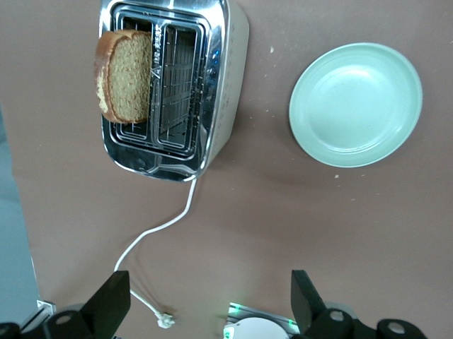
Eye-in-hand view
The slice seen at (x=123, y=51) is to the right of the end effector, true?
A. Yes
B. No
B
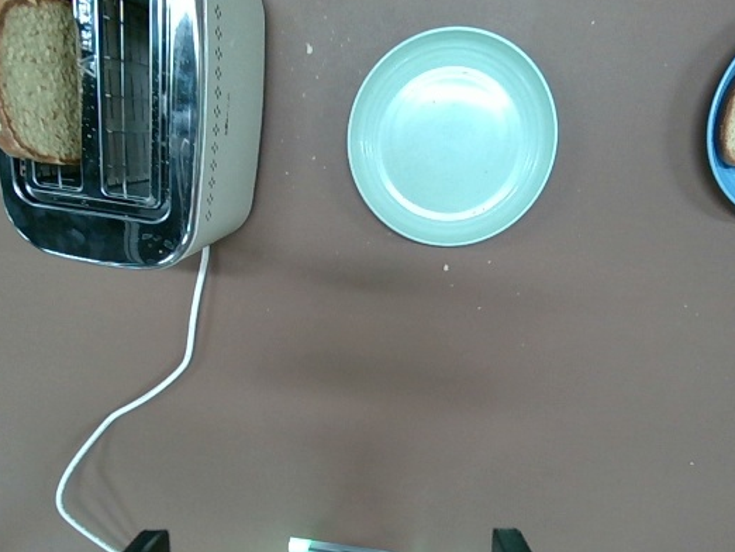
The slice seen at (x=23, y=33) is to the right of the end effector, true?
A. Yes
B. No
B
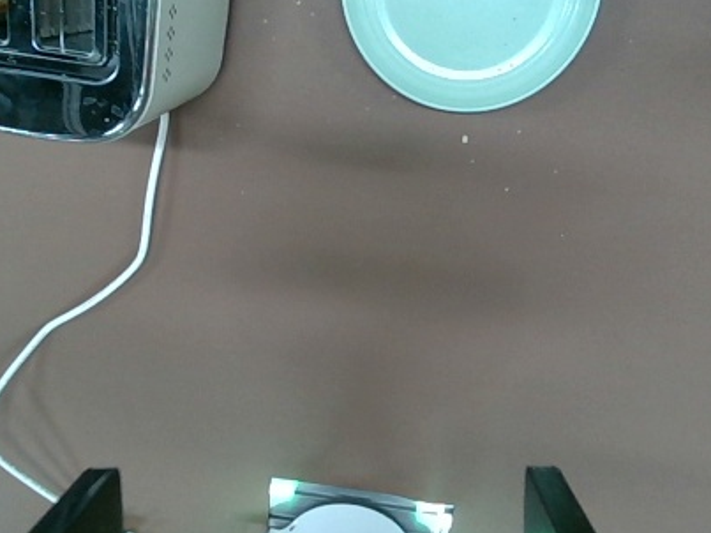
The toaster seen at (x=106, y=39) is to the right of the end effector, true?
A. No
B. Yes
A
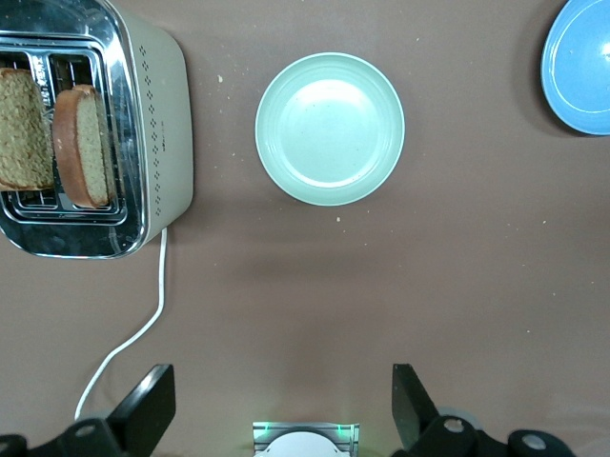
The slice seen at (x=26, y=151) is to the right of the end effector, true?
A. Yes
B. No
B
